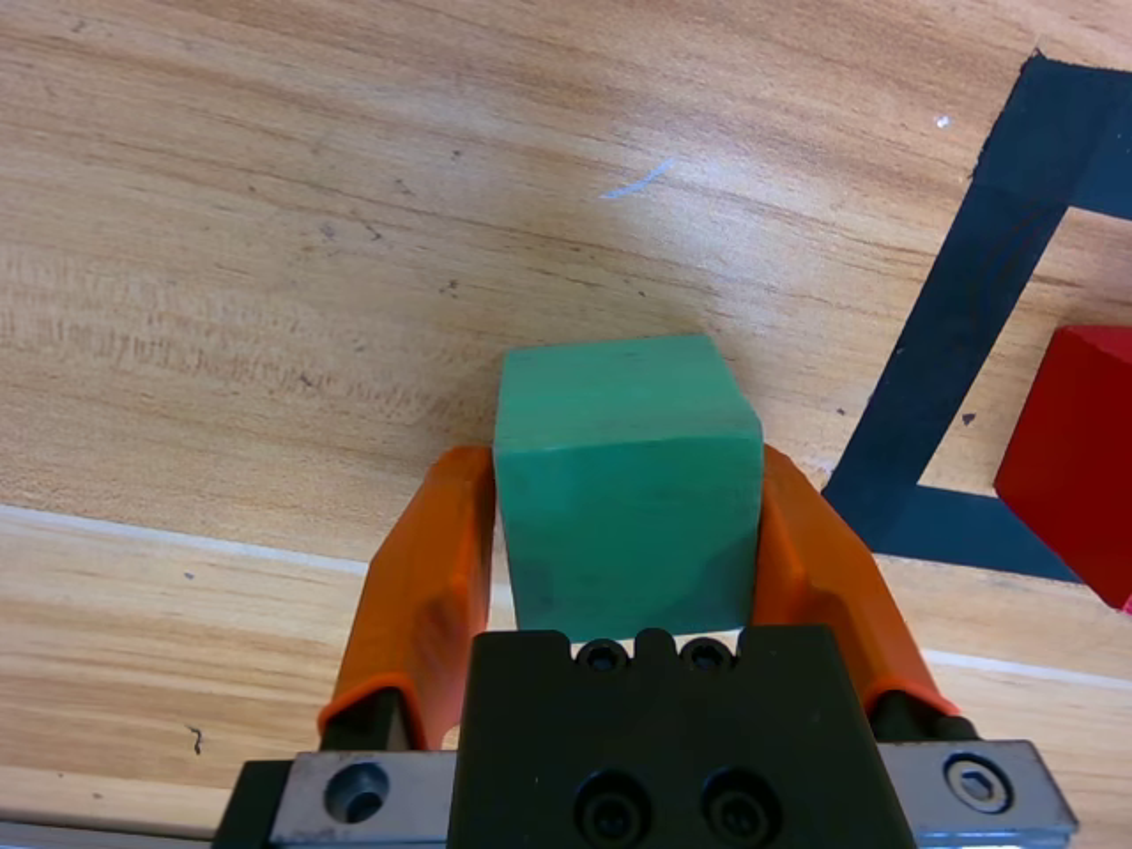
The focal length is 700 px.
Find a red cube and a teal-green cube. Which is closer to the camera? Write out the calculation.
Red cube: at (1063, 478), depth ≈ 13.5 cm
Teal-green cube: at (627, 441), depth ≈ 9.9 cm
Depths: 9.9 < 13.5
Closer: teal-green cube
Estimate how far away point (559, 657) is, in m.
0.079
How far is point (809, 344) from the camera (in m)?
0.138
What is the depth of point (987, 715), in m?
0.194
